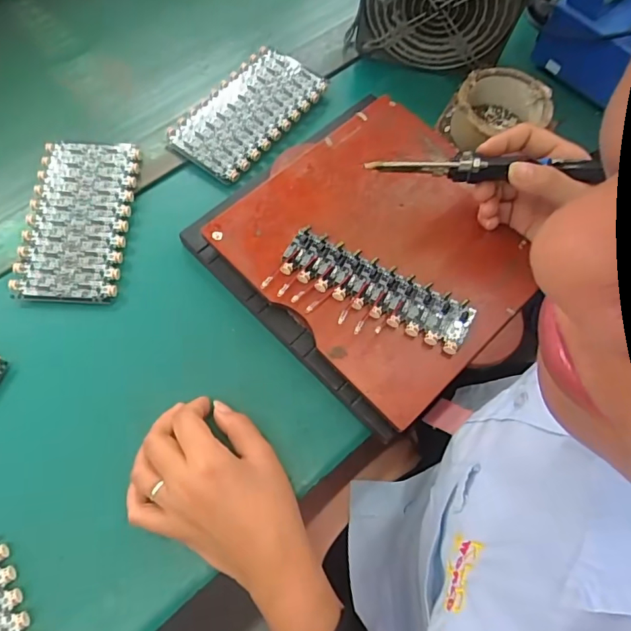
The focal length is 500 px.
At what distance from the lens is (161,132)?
1.667 ft

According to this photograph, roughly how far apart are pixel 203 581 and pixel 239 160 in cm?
36.1

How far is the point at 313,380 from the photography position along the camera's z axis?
0.41 m

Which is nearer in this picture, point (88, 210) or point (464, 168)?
point (464, 168)

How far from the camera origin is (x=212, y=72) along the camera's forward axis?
0.55 m

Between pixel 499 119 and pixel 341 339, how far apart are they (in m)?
0.31

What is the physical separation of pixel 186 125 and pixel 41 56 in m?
0.21

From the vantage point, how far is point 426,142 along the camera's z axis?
472 millimetres

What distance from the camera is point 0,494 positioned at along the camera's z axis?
0.37m

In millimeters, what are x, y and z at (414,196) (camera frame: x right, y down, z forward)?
(88, -105, 444)

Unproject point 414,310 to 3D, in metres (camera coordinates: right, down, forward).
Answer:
(0.078, -0.004, 0.397)

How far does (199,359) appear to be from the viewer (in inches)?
16.40

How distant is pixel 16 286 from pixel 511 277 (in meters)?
0.41

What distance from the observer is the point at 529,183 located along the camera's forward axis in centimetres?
35.6

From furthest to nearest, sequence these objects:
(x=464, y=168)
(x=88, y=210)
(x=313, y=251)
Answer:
(x=88, y=210), (x=313, y=251), (x=464, y=168)

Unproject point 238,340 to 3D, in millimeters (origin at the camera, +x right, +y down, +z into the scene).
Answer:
(-64, 21, 421)

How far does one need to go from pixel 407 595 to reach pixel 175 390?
28.9 cm

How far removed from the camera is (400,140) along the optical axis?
47.0 cm

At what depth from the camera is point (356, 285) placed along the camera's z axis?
0.40 m

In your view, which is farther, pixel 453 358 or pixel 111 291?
pixel 111 291

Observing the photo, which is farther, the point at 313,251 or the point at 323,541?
the point at 323,541

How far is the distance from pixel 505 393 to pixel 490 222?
14.0cm

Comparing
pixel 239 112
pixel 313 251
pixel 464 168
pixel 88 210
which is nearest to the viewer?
pixel 464 168
